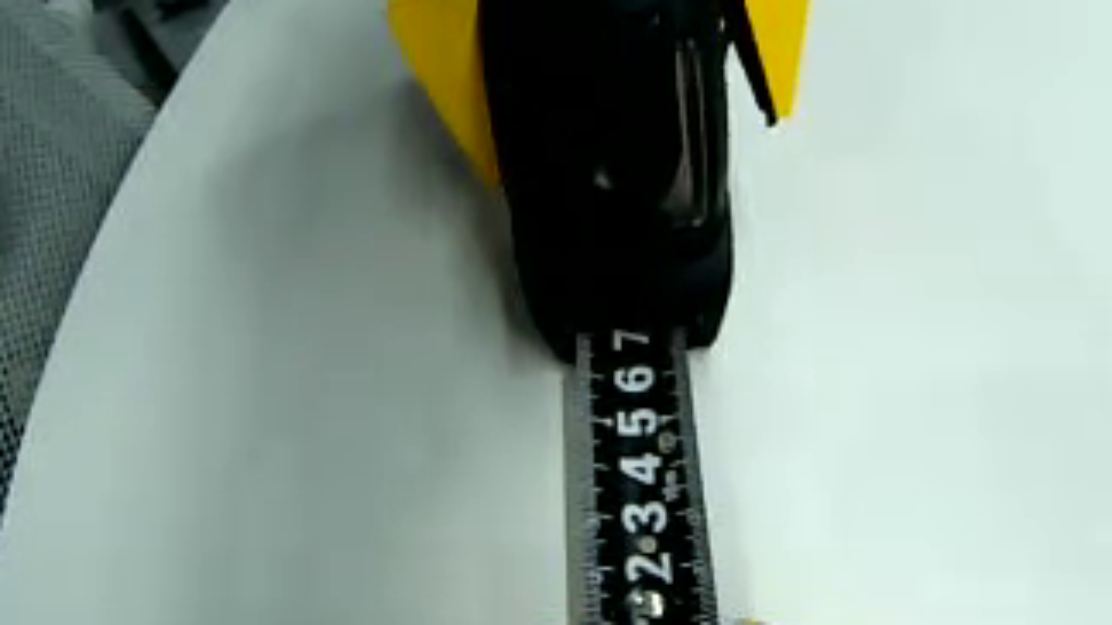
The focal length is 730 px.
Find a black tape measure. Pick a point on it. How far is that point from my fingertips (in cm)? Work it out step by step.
Where the fingertips would meet: at (676, 602), depth ≈ 12.5 cm
Black tape measure: at (636, 475), depth ≈ 13.3 cm
Ahead = object depth − fingertip depth = 13.3 − 12.5 = 0.8 cm
Right of the fingertips ≈ -0.7 cm
Down from the fingertips ≈ -2.3 cm
Distance = √(ahead² + right² + down²) = √(0.8² + (-0.7)² + (-2.3)²) = 2.5 cm
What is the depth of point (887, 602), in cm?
12.8
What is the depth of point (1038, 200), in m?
0.19
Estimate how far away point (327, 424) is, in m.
0.16
